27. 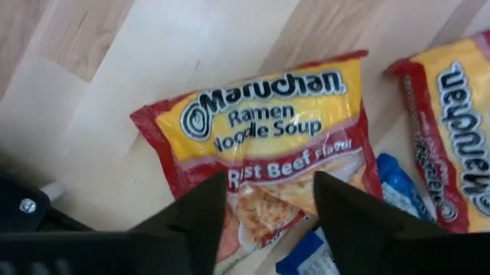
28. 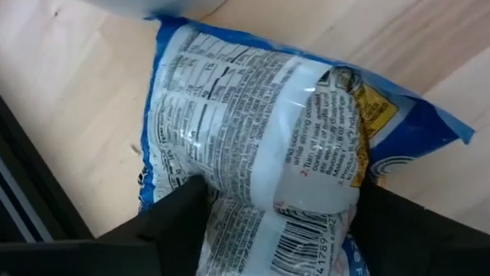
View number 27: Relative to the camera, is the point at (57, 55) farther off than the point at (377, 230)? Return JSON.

{"answer": true}

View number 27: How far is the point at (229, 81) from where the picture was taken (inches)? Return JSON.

{"answer_in": 7.4}

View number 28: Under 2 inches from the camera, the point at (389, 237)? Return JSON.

{"answer": false}

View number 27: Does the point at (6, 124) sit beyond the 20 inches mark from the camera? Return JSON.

{"answer": false}

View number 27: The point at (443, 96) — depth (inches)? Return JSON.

{"answer_in": 5.6}

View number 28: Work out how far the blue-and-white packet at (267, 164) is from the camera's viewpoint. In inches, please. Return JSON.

{"answer_in": 2.9}

